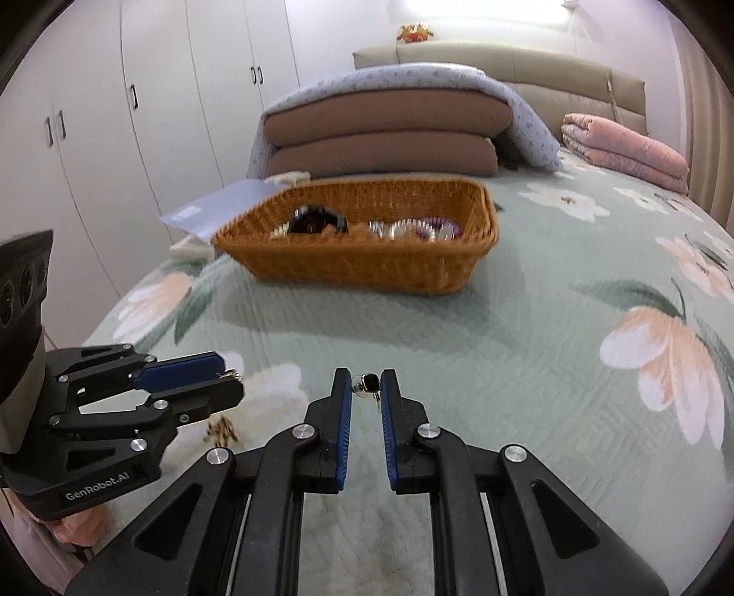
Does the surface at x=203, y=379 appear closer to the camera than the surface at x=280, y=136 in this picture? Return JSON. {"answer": true}
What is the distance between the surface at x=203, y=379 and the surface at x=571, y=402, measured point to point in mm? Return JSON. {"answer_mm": 228}
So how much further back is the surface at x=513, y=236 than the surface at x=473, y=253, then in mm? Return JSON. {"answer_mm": 121}
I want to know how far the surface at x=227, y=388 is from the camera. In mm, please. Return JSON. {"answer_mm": 131}
